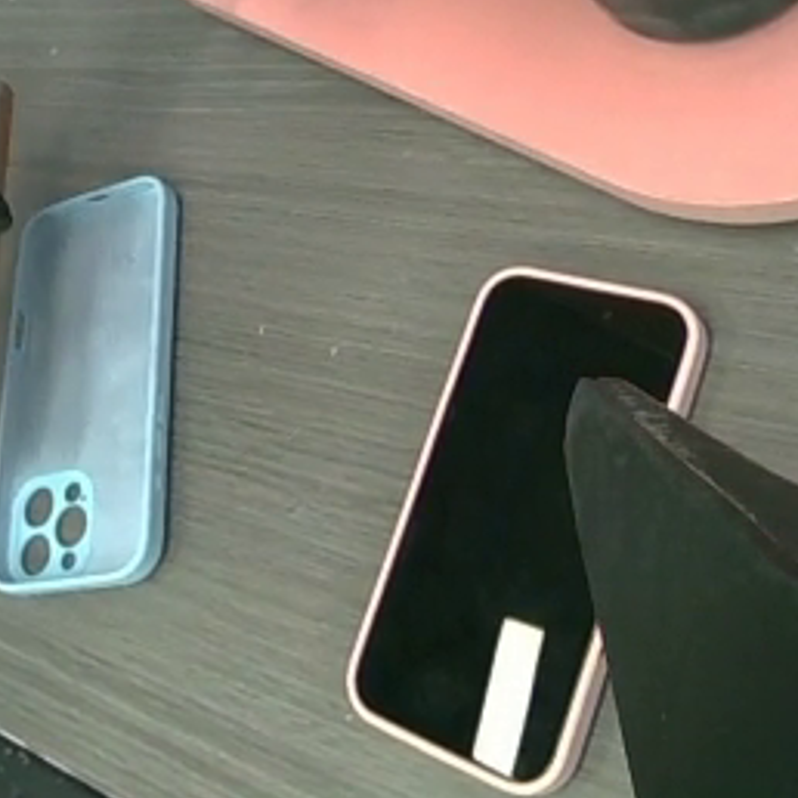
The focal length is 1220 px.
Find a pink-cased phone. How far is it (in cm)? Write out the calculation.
Position in the image: (527, 521)
Edge pixels: (449, 764), (600, 282)
Span in pixels = √((600 − 449)² + (764 − 282)²) = 505 px
True span ≈ 15.0 cm
Depth = focal length × true span / span in pixels = 1220 × 15.0 / 505 = 36.2 cm
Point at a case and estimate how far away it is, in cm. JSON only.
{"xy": [78, 391], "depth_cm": 49.1}
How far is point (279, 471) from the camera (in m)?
0.428
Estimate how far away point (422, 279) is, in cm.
42.4
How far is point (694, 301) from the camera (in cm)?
36.7
